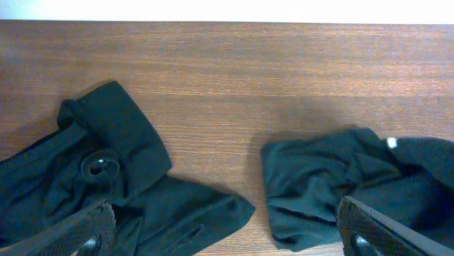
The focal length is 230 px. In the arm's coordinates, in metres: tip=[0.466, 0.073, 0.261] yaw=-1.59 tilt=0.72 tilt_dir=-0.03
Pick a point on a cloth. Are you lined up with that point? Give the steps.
Cloth: pixel (394, 163)
Spot straight below the gripper: (225, 196)
Offset right in the picture: about 0.242 m
Offset up in the picture: about 0.048 m
Picture right, in the arm's axes = (cos(yaw), sin(yaw)) = (cos(-1.59), sin(-1.59)) = (-0.019, -1.000)
Picture up, in the arm's axes = (-sin(yaw), cos(yaw)) = (1.000, -0.019)
Move = offset right * picture right + offset up * picture up = 0.242 * (-0.019, -1.000) + 0.048 * (1.000, -0.019) = (0.043, -0.243) m
Target = tip + move = (0.466, 0.073) + (0.043, -0.243) = (0.509, -0.170) m
Length of the move = sqrt(0.043^2 + (-0.243)^2) = 0.247 m
Lined up (within 0.02 m)? 0.247 >= 0.02, so no
